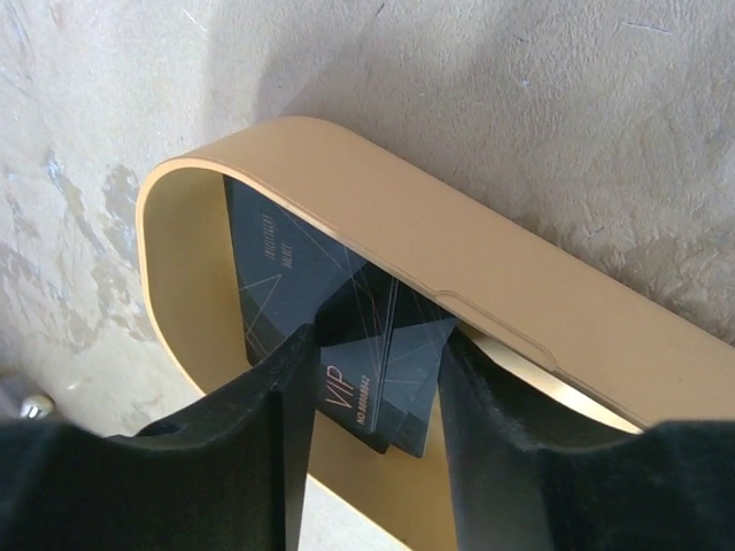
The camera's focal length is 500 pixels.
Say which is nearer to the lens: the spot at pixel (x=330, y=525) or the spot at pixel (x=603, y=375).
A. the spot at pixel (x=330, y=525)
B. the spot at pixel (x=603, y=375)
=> B.
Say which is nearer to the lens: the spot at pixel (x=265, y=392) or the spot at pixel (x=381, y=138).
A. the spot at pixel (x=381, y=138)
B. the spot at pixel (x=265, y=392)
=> B.
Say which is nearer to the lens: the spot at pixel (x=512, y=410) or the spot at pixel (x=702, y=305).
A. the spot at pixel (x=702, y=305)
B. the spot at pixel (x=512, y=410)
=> B.
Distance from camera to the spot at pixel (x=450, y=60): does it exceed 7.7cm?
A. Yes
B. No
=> A.
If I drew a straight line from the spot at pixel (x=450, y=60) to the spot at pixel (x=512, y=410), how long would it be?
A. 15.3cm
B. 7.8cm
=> B.
